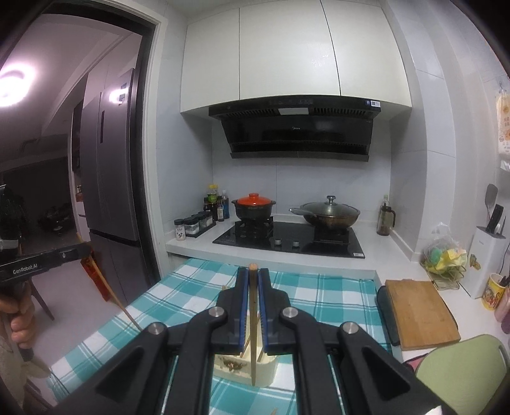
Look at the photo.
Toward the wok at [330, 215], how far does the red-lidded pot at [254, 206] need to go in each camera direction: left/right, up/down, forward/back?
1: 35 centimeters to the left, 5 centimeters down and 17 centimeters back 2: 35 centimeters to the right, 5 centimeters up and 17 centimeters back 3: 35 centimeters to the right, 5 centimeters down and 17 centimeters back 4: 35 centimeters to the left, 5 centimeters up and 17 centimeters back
3: 35 centimeters to the right, 5 centimeters down and 17 centimeters back
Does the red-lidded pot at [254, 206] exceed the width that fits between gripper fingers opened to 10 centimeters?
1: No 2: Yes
2: Yes
